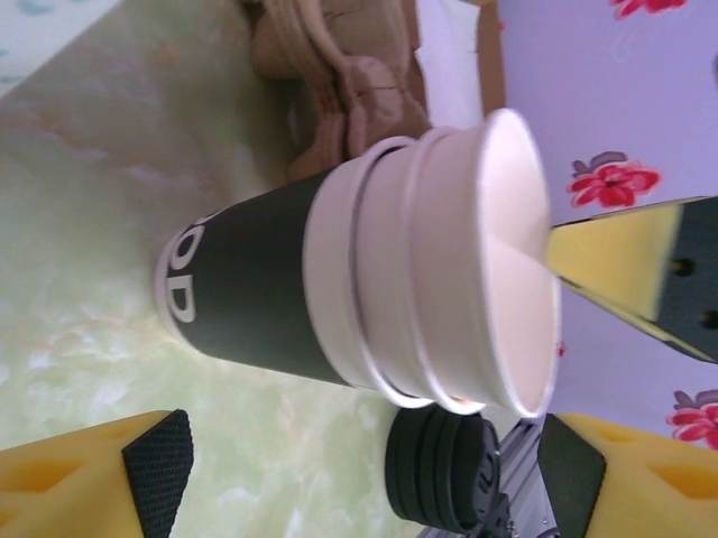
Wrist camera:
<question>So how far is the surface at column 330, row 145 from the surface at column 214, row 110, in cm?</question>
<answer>Approx. 6.1 cm</answer>
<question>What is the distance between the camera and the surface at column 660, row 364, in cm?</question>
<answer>Approx. 61.8 cm</answer>
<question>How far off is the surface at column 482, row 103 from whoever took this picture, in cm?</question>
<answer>Approx. 48.8 cm</answer>
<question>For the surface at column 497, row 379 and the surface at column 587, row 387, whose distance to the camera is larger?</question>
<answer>The surface at column 587, row 387</answer>
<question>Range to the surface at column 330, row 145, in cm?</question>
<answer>Approx. 21.6 cm</answer>
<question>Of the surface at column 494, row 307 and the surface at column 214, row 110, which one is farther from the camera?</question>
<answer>The surface at column 214, row 110</answer>
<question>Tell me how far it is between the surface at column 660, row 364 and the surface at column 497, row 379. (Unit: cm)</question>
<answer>Approx. 66.1 cm</answer>
